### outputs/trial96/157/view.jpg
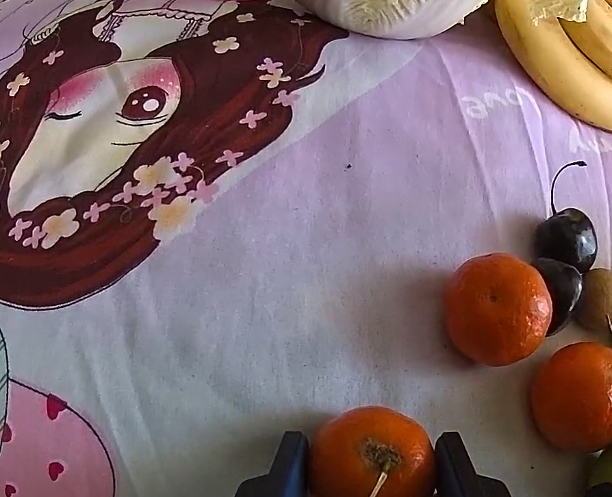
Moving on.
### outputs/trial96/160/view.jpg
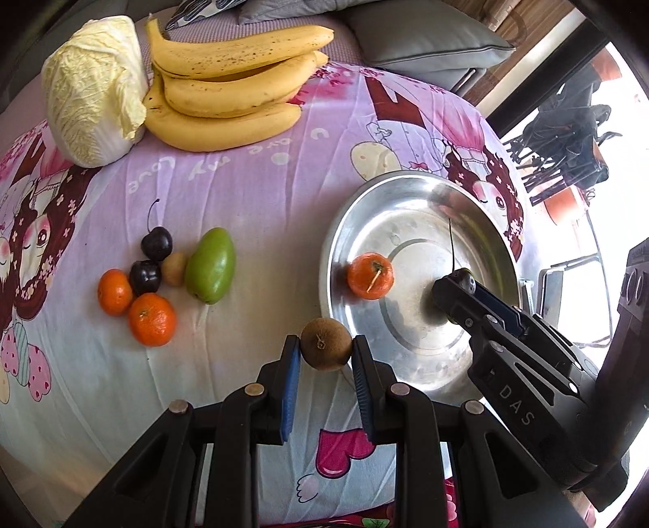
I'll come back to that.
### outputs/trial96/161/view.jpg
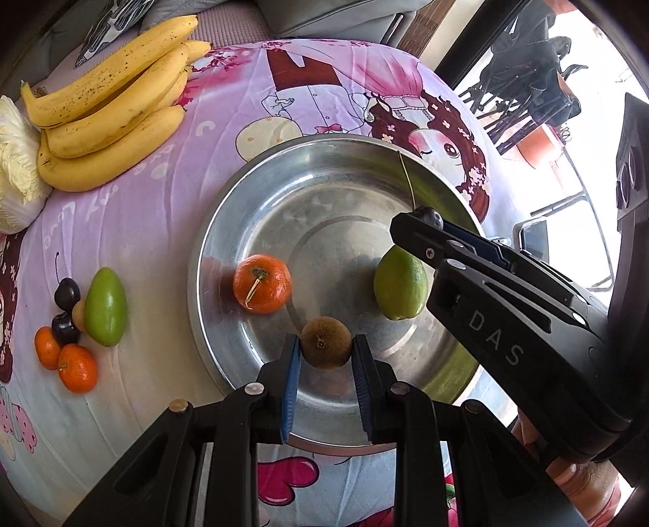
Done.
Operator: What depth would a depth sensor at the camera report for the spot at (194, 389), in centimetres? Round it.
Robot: 15 cm
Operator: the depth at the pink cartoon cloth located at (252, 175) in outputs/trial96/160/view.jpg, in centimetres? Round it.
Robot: 21 cm
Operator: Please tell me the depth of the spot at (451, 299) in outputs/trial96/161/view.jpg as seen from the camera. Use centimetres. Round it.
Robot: 7 cm
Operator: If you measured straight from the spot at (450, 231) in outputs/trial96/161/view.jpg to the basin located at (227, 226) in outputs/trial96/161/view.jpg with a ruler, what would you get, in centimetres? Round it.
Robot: 14 cm
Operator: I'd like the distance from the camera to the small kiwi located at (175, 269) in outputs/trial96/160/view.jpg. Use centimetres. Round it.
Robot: 17 cm
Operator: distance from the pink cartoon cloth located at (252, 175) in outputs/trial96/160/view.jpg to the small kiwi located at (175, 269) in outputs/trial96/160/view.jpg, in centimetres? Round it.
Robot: 11 cm
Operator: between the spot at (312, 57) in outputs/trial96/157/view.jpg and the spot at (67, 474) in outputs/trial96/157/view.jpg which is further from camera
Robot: the spot at (312, 57) in outputs/trial96/157/view.jpg
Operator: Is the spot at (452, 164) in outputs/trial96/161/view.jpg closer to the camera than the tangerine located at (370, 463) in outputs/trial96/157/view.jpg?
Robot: no
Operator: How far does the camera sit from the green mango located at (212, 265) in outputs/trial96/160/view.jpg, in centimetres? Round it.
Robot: 16 cm
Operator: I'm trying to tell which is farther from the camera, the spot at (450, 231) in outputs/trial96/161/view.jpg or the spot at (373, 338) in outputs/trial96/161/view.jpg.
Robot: the spot at (373, 338) in outputs/trial96/161/view.jpg
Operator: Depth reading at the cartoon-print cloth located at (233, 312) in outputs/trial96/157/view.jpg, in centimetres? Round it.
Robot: 13 cm
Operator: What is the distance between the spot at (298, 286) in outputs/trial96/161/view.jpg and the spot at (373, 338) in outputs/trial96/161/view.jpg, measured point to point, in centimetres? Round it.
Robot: 7 cm
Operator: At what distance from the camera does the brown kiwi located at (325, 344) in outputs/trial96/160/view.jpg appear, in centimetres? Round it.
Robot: 11 cm
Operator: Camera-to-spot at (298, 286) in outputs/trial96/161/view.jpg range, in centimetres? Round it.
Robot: 18 cm
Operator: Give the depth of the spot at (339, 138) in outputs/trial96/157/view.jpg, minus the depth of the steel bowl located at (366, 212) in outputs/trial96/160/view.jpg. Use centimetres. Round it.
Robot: -4 cm
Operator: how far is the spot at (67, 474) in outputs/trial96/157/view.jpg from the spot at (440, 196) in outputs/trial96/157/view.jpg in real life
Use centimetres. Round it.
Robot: 17 cm
